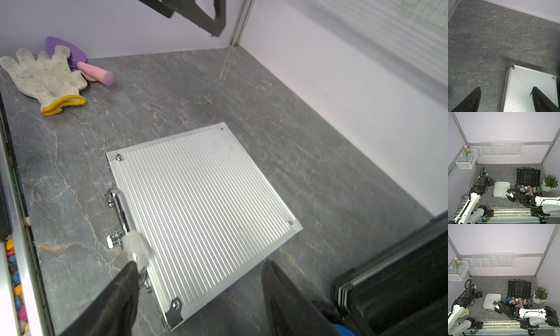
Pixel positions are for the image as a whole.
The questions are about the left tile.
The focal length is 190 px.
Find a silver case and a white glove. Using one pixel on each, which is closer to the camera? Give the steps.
Silver case: pixel (199, 206), depth: about 31.2 cm
White glove: pixel (43, 76), depth: about 37.4 cm
Compare the depths: 31.2 < 37.4
Closer: silver case
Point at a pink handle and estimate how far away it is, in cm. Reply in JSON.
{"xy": [91, 70], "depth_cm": 39.2}
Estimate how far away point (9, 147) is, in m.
0.290
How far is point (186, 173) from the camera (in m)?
0.341
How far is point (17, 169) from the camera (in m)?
0.274
